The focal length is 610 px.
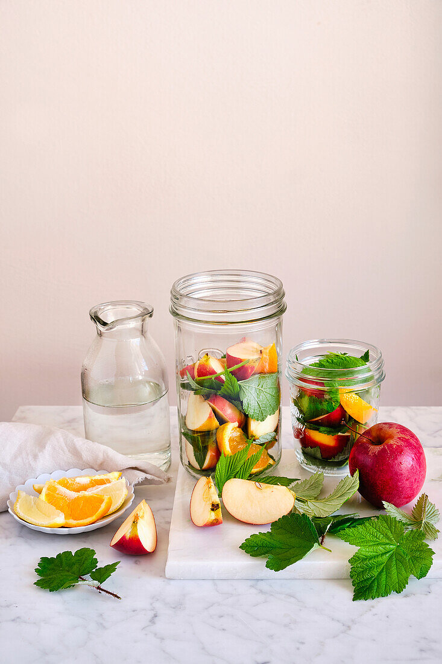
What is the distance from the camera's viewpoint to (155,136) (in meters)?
1.57

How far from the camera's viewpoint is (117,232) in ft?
5.32

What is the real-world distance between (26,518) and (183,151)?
3.57 ft

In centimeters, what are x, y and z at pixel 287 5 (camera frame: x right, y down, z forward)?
(17, -81, 150)

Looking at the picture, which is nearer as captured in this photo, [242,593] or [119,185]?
[242,593]

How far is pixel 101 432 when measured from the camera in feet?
2.96

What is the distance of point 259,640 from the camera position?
0.60 meters

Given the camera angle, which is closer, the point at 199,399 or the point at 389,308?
the point at 199,399

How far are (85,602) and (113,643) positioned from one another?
7cm

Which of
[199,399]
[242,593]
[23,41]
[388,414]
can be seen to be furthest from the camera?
[23,41]

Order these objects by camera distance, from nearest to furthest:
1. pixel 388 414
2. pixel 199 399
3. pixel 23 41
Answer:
pixel 199 399 → pixel 388 414 → pixel 23 41

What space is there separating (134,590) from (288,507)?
20 cm

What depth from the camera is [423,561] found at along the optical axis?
0.66m

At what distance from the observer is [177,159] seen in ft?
5.18

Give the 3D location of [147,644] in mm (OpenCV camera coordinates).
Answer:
(-72, 304, 591)

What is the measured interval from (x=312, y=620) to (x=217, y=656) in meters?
0.11

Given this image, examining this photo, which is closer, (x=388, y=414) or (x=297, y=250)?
(x=388, y=414)

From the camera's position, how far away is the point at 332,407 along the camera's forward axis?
2.67ft

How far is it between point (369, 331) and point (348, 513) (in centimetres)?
102

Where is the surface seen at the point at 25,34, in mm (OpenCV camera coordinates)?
(-483, -736, 1501)

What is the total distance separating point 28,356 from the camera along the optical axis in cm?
172

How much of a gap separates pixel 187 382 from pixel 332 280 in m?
0.93

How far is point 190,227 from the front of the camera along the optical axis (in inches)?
63.7
